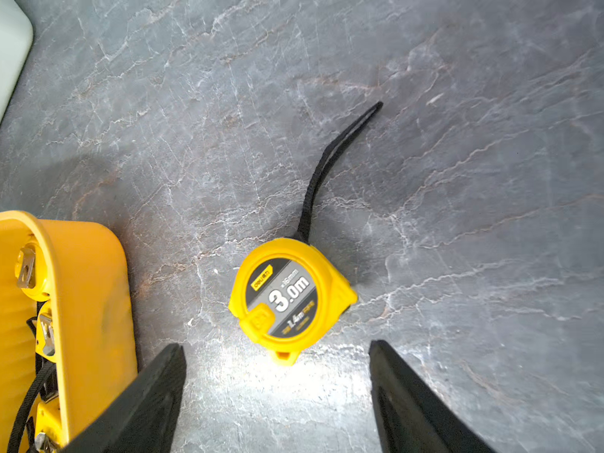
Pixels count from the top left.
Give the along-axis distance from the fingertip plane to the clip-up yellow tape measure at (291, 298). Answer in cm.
~4.4cm

